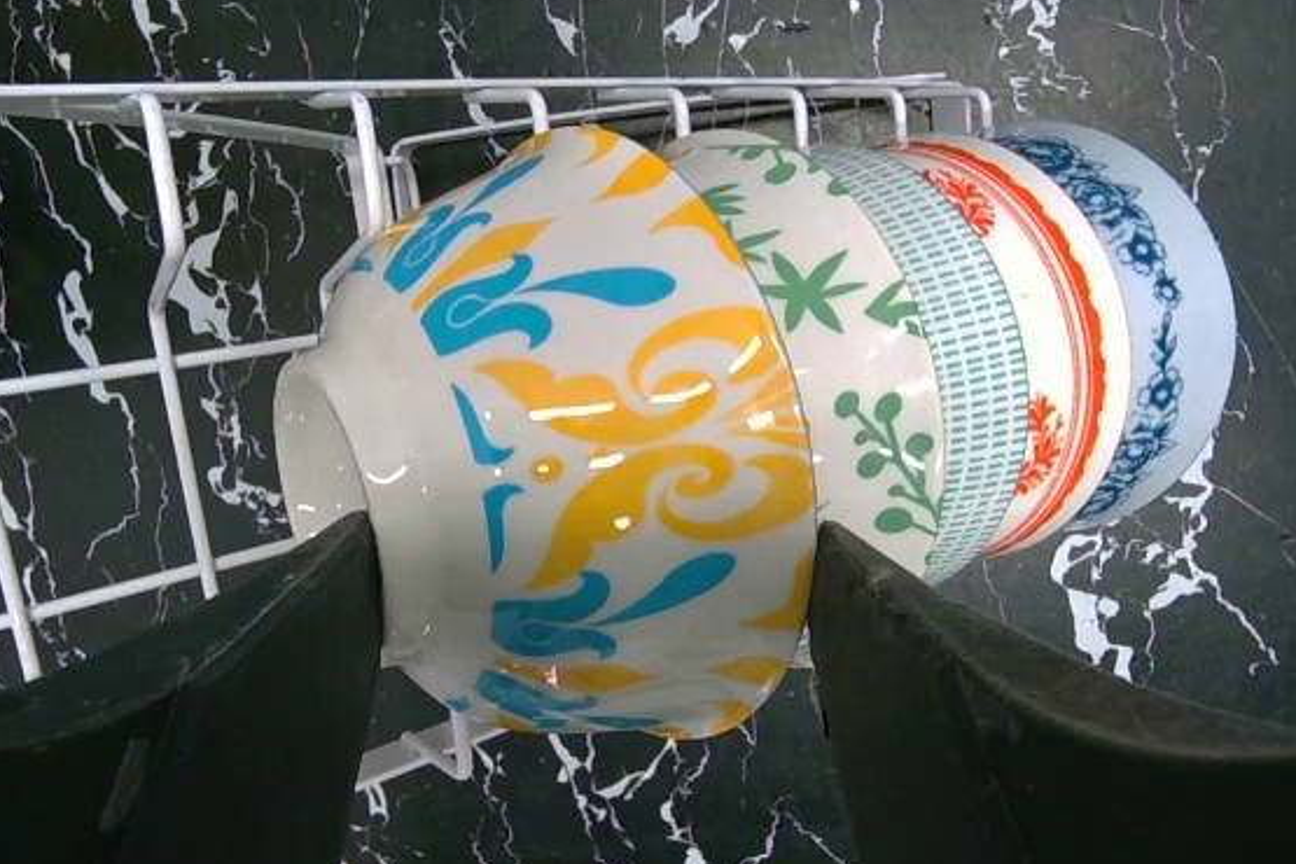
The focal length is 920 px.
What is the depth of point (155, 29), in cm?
33.0
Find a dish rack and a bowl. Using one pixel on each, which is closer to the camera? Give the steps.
Dish rack: pixel (965, 106), depth ≈ 29.4 cm
Bowl: pixel (545, 386), depth ≈ 13.2 cm
Depths: 13.2 < 29.4
Answer: bowl
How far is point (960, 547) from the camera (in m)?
0.194
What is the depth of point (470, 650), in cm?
14.1
